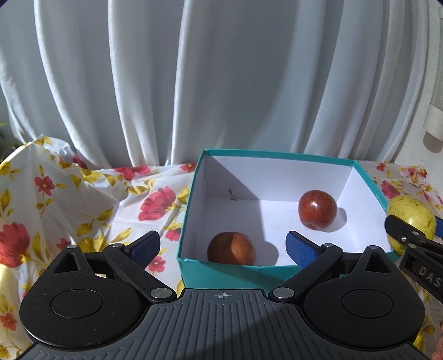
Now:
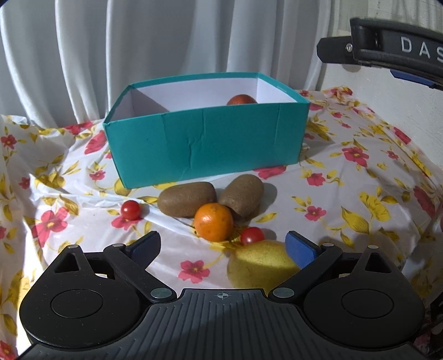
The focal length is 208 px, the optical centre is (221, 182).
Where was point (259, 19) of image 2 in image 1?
[357, 78]
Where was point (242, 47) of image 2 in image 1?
[334, 109]
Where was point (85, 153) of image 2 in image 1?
[139, 218]
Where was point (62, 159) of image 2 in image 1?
[111, 215]
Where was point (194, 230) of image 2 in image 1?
out of view
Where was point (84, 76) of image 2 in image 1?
[145, 115]
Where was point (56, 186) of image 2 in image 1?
hidden
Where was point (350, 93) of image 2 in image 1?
[425, 175]
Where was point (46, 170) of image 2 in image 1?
[90, 231]
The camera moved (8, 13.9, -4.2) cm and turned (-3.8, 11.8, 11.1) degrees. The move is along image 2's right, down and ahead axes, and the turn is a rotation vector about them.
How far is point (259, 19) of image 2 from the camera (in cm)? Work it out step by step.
In image 1: (357, 78)
Lens distortion: too large to triangulate
Depth by eye ~ 45.0 cm
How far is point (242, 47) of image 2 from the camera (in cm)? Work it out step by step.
In image 1: (334, 109)
Lens distortion: too large to triangulate
Depth by eye ~ 50.6 cm
